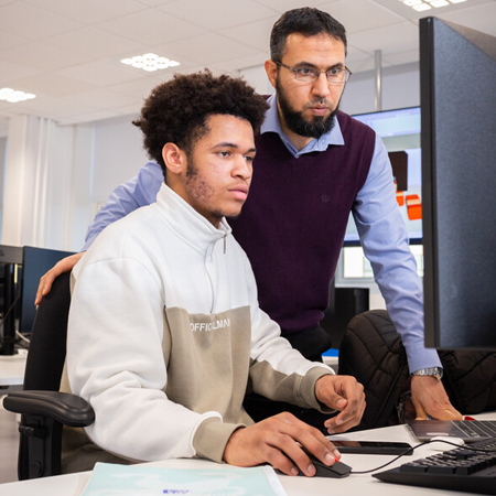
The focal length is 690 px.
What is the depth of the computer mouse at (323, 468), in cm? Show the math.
Edges: (302, 451), (351, 469)
Physical size ~ 6.6 cm
Apparent size = sqrt((351 - 302)**2 + (469 - 451)**2) = 52 px
Distance = focal length * physical size / apparent size = 690 * 6.6 / 52 = 87.6 cm
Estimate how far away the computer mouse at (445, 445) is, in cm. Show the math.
Edges: (428, 444), (464, 444)
Physical size ~ 5.7 cm
Apparent size = 464 - 428 = 36 px
Distance = focal length * physical size / apparent size = 690 * 5.7 / 36 = 109.2 cm
